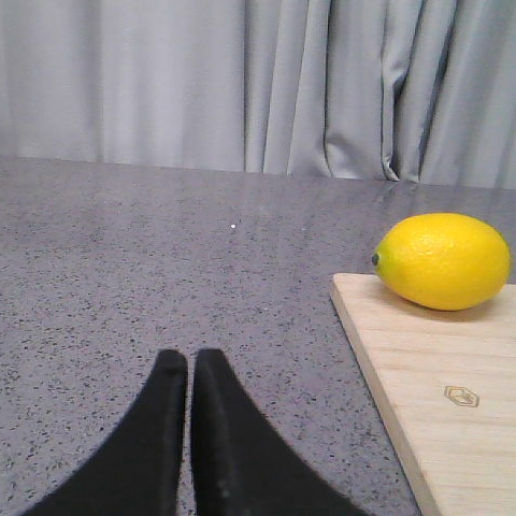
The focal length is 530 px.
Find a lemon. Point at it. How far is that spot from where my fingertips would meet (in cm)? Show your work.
Where the fingertips would meet: pixel (190, 387), depth ≈ 11.6 cm
Lemon: pixel (443, 260), depth ≈ 33.6 cm
Forward = object depth - fingertip depth = 33.6 - 11.6 = 22.0 cm
Right of the fingertips ≈ 15.8 cm
Down from the fingertips ≈ -1.8 cm
Total distance = sqrt(forward^2 + right^2 + down^2) = sqrt(22.0^2 + 15.8^2 + (-1.8)^2) = 27.1 cm
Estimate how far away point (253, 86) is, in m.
0.698
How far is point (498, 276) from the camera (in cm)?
34.3
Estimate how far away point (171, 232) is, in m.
0.519
